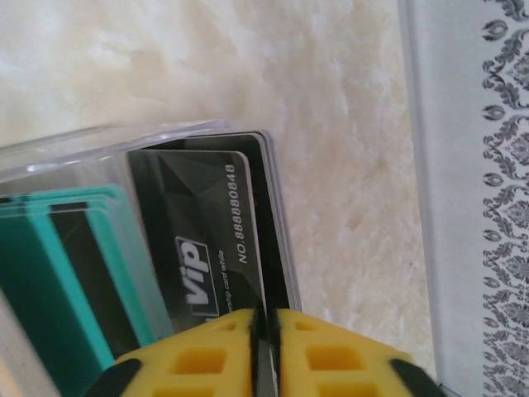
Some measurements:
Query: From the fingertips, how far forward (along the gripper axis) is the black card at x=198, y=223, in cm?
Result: 1.7cm.
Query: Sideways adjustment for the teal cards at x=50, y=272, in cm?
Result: 5.9cm to the left.
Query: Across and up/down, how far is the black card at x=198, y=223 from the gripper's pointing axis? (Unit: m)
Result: 0.020m to the left, then 0.024m up.
